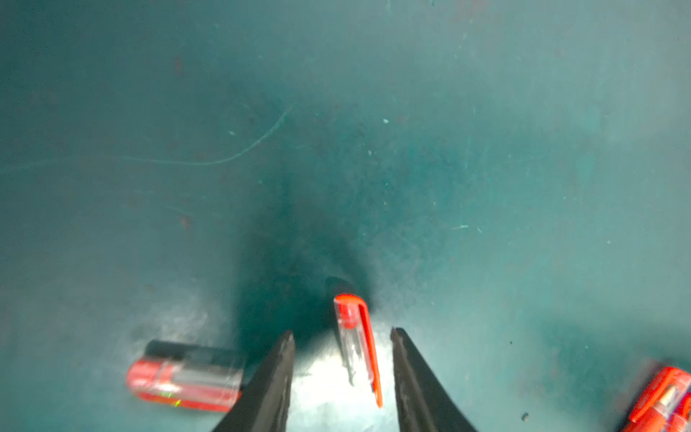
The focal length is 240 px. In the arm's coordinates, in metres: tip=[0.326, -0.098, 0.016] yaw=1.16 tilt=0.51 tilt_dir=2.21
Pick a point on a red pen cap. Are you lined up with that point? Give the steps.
Red pen cap: at (357, 336)
Going straight down, the gripper lands at: (340, 340)
Offset right in the image ~ 0.007 m
Offset up in the image ~ 0.001 m
Image right, in the arm's axes = (cos(yaw), sin(yaw)) = (cos(1.16), sin(1.16)) = (0.399, 0.917)
Image up, in the arm's axes = (-sin(yaw), cos(yaw)) = (-0.917, 0.399)
Move = offset right * image right + offset up * image up = 0.007 * (0.399, 0.917) + 0.001 * (-0.917, 0.399) = (0.002, 0.007) m
New position = tip + move = (0.326, -0.098) + (0.002, 0.007) = (0.328, -0.091) m
Distance to move = sqrt(0.002**2 + 0.007**2) = 0.007 m
Lined up (within 0.02 m)? 0.007 < 0.02, so yes
